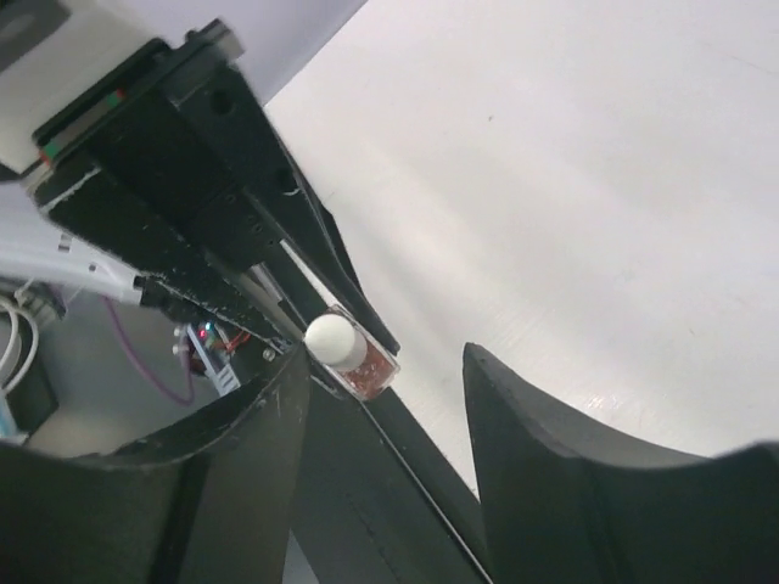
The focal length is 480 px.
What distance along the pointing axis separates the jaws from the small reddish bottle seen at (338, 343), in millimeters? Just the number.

13

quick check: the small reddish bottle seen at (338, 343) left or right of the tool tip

left

